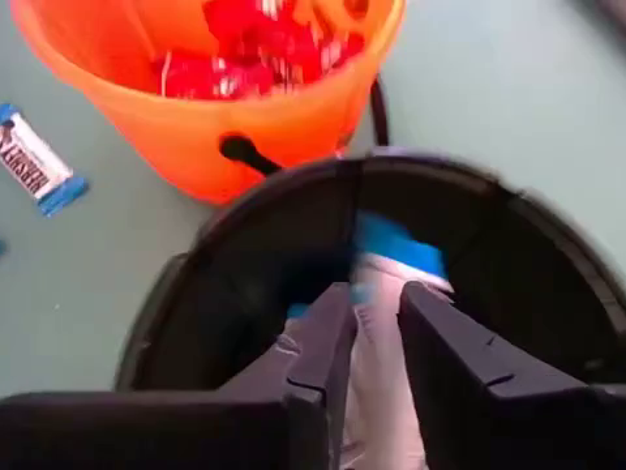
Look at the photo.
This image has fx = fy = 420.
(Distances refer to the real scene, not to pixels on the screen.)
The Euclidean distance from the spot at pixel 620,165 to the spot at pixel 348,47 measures two hundred forty-five millimetres.
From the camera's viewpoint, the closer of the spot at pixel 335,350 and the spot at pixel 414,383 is the spot at pixel 335,350.
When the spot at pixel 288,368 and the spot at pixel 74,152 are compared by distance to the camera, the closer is the spot at pixel 288,368.
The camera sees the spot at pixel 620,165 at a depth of three hundred twenty-five millimetres.
